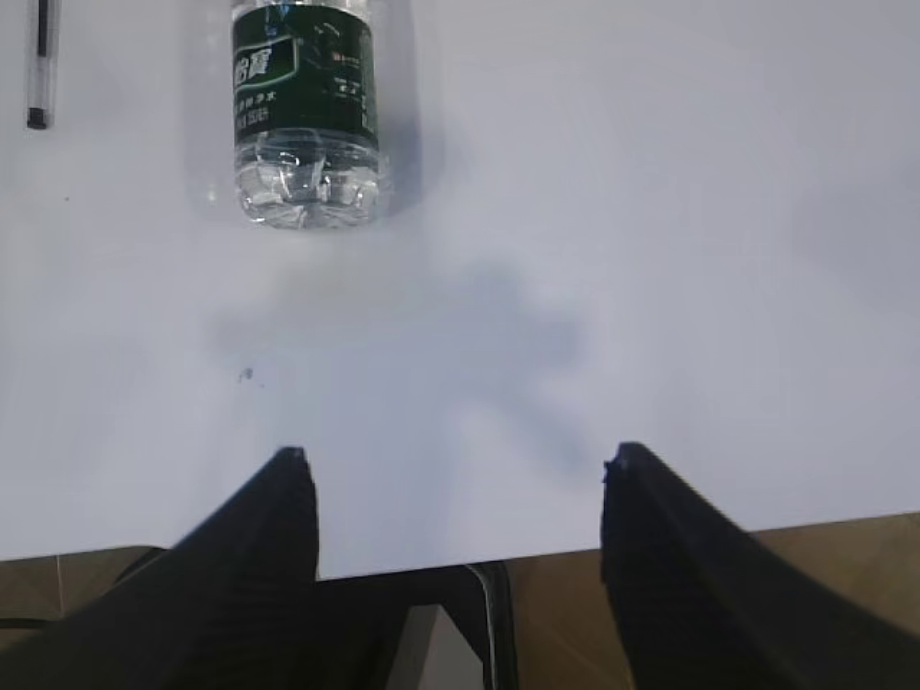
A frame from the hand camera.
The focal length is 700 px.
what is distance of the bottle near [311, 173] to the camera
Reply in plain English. 28.3 centimetres or so.
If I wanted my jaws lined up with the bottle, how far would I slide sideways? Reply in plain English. My estimate is 5.5 centimetres to the left.
